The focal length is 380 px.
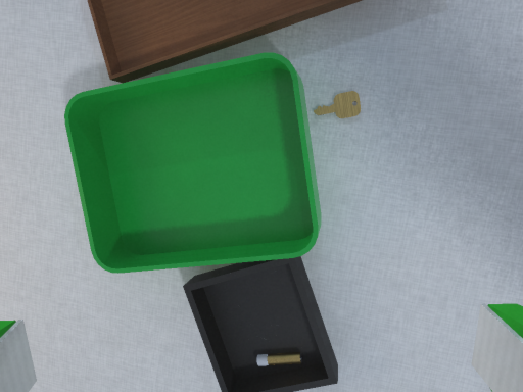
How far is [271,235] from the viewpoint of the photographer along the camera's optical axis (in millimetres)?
363

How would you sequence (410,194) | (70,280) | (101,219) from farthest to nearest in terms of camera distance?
(70,280), (101,219), (410,194)

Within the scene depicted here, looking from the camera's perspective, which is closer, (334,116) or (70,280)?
(334,116)

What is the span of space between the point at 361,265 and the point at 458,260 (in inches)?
3.31

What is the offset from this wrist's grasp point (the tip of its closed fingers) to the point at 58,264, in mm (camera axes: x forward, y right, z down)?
(345, -226, 47)

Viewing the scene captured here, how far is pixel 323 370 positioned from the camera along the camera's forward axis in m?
0.359

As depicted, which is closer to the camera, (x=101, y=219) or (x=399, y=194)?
(x=399, y=194)

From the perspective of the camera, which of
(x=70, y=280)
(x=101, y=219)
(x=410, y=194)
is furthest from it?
(x=70, y=280)

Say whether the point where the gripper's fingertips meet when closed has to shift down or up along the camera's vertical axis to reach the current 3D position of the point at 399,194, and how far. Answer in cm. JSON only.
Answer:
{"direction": "up", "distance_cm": 3.2}

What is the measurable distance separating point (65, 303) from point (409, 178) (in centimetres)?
39.0

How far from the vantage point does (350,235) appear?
1.150 feet

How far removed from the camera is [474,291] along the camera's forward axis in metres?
0.334

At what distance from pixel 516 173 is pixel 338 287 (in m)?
0.180

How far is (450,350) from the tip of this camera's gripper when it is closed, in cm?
33.8

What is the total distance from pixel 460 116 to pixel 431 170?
0.161ft

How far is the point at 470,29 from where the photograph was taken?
30.7 centimetres

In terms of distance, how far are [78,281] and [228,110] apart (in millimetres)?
255

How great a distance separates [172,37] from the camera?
14.05 inches

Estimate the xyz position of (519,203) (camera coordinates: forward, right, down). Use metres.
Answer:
(0.317, 0.217, 0.006)

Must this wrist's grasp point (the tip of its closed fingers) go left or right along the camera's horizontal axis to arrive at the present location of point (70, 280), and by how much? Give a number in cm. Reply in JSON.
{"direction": "left", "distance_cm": 21.2}

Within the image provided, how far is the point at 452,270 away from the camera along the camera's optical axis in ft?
1.103

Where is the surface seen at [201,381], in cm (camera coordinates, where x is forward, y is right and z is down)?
(40.5, -6.4, 19.9)

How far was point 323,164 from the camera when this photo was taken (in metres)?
0.347

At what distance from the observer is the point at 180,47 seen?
0.357 m

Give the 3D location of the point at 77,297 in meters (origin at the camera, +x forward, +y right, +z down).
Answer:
(0.424, -0.207, 0.114)

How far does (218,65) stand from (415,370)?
12.89 inches
